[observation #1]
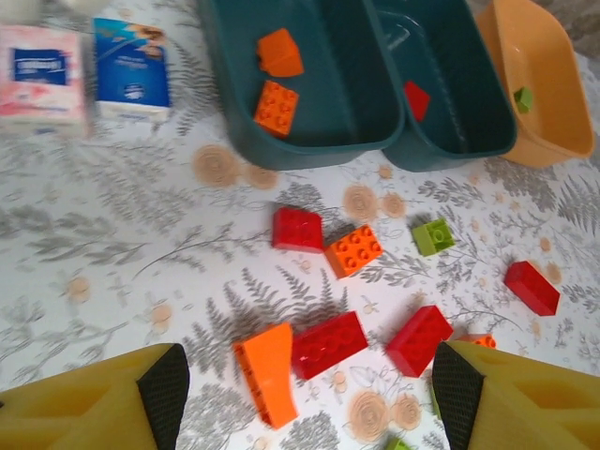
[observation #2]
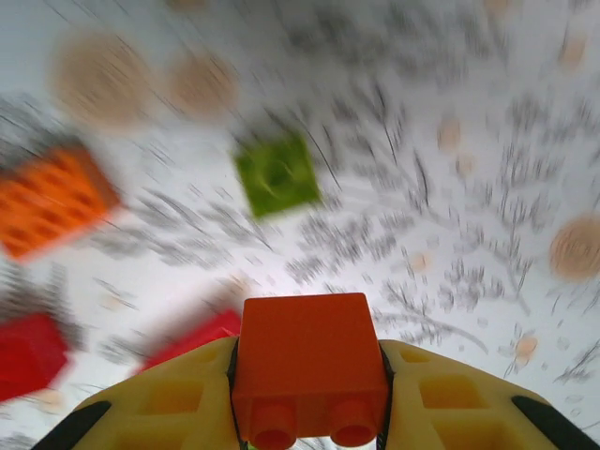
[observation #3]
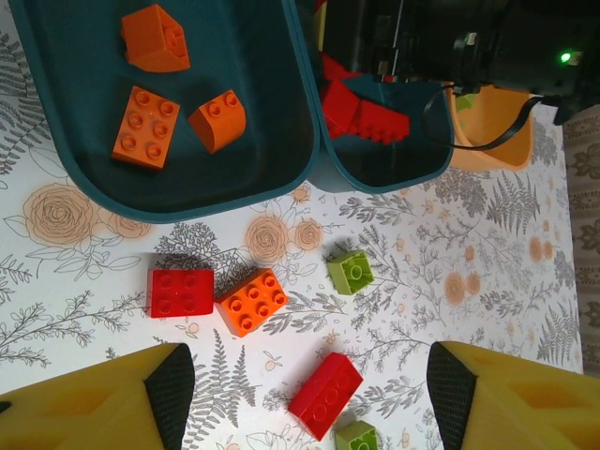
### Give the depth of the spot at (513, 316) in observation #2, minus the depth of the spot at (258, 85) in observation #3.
-9 cm.

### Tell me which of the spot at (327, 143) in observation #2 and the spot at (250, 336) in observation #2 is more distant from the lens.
The spot at (327, 143) in observation #2.

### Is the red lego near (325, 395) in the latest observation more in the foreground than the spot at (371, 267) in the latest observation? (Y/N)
Y.

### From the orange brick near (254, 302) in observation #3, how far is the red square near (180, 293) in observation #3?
6 cm.

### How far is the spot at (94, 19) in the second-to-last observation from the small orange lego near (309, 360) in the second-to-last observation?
16 cm.

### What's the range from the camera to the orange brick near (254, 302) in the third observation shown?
28 cm.

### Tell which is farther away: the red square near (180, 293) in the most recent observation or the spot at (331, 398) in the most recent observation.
The spot at (331, 398) in the most recent observation.

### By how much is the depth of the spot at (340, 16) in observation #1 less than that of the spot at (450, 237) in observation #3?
6 cm.

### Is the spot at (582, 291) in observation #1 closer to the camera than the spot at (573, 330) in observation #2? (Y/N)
N.

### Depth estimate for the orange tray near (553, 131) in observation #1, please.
53 cm.

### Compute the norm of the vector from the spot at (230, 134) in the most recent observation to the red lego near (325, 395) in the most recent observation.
22 cm.

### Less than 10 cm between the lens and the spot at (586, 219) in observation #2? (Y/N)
N.

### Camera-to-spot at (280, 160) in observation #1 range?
30 cm.

